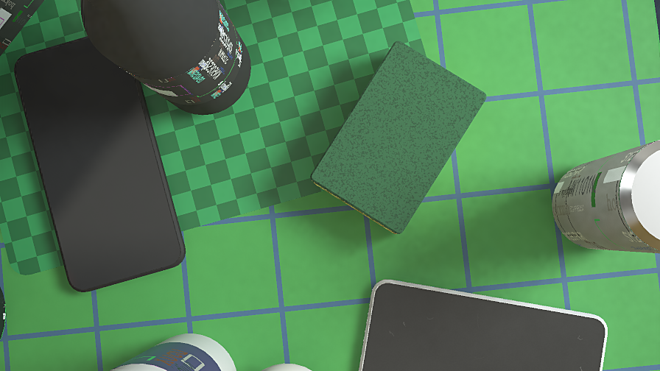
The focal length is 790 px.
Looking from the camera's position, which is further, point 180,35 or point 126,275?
point 126,275

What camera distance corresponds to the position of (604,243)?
1.379 ft

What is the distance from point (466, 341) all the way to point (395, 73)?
0.17m

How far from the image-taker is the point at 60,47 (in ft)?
1.63

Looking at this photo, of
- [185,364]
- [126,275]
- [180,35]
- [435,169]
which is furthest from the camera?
[126,275]

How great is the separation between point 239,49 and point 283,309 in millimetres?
161

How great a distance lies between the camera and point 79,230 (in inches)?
19.30

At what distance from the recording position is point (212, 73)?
41.6 cm

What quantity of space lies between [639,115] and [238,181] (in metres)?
0.25

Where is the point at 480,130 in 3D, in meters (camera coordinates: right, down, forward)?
(0.094, -0.034, 0.494)

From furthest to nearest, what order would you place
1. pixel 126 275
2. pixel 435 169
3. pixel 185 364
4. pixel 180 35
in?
pixel 126 275 > pixel 435 169 > pixel 185 364 > pixel 180 35

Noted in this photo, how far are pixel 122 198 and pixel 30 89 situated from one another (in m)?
0.09

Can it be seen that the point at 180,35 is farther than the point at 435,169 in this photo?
No

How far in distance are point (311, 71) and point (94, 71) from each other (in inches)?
5.34

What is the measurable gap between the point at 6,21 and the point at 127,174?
0.12m

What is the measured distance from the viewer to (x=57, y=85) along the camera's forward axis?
49.6 cm

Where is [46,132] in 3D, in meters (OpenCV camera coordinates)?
(-0.176, -0.033, 0.495)

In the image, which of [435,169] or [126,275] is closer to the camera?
[435,169]

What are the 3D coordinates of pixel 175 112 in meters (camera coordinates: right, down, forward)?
(-0.097, -0.046, 0.501)

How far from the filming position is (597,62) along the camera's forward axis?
1.619 ft

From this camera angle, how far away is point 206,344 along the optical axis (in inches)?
18.56

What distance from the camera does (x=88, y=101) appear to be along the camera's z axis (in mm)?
495

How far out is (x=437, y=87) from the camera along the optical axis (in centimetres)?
46.0
